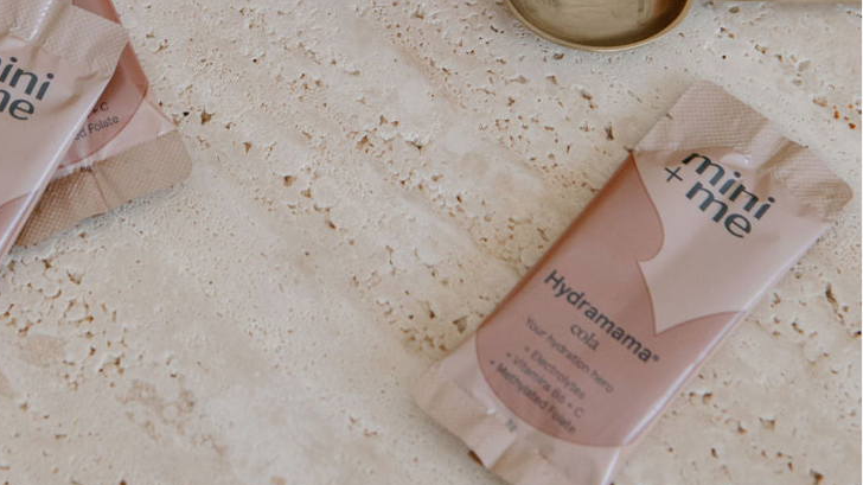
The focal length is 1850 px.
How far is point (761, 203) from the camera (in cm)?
40.8
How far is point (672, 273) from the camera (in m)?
0.401
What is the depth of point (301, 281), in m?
0.416
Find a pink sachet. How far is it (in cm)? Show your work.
Position in the image: (632, 299)
Edges: (483, 463), (781, 135)
Size in the image = √((781 − 483)² + (463 − 135)²) = 443 px
Actual size ≈ 9.6 cm
Depth = focal length × actual size / size in the image = 1850 × 9.6 / 443 = 40.1 cm
